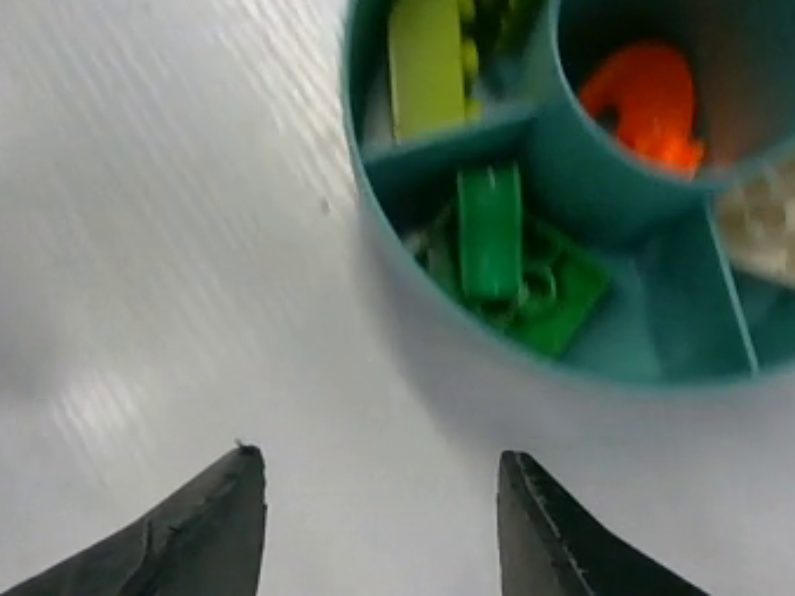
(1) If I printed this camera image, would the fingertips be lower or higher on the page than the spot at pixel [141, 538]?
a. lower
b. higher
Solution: b.
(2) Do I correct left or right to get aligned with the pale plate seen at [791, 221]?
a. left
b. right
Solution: b.
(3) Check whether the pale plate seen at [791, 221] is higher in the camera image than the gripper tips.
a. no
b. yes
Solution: b.
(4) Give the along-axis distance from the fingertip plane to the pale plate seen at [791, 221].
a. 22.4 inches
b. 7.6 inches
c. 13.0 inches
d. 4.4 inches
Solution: d.
